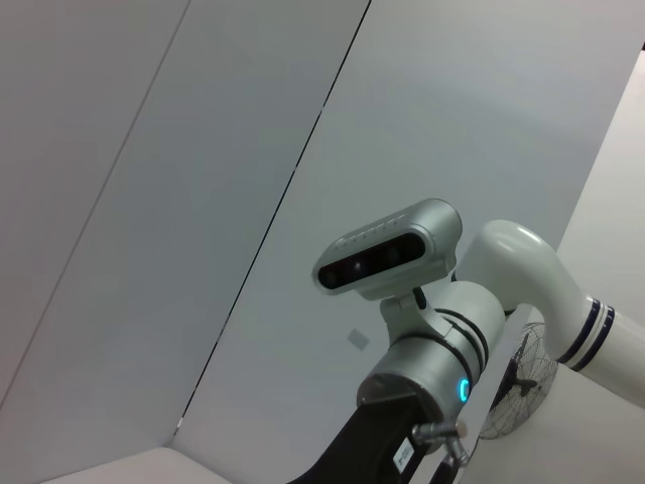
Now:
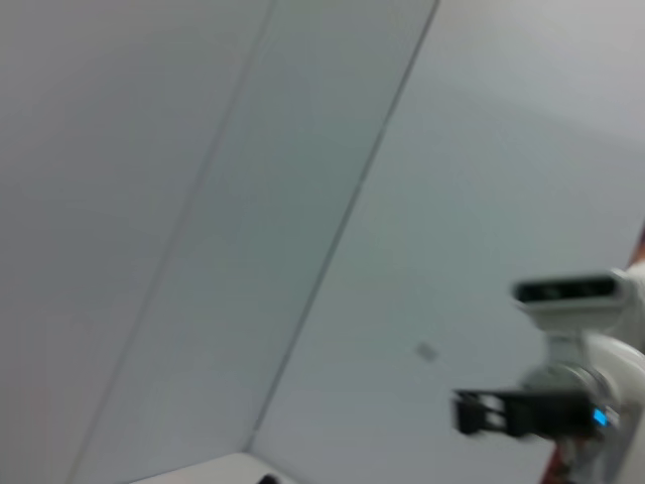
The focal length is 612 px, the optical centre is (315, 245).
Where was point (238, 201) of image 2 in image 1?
[161, 181]
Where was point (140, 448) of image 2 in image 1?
[48, 445]
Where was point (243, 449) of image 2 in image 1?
[166, 443]
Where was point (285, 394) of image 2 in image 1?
[212, 386]
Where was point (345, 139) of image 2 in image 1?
[279, 122]
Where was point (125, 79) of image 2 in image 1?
[29, 37]
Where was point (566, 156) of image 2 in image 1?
[500, 148]
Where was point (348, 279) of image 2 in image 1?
[280, 268]
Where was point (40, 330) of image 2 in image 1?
out of view
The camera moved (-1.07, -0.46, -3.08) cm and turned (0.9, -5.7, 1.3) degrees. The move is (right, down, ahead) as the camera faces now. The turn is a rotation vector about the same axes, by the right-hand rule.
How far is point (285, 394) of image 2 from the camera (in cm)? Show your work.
Same point in image 1: (212, 386)
Lens distortion: small
With the camera's turn undone = (212, 386) rotated by (-0.9, 5.7, -1.3) degrees = (277, 396)
Disparity in x = 277 - 285 = -8 px, too small to triangulate
Depth by eye: about 96.2 cm
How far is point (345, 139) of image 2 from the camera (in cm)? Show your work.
Same point in image 1: (279, 122)
Lens distortion: small
With the camera's turn undone = (279, 122) rotated by (-0.9, 5.7, -1.3) degrees = (337, 132)
Disparity in x = 337 - 345 = -8 px, too small to triangulate
Depth by eye: about 87.9 cm
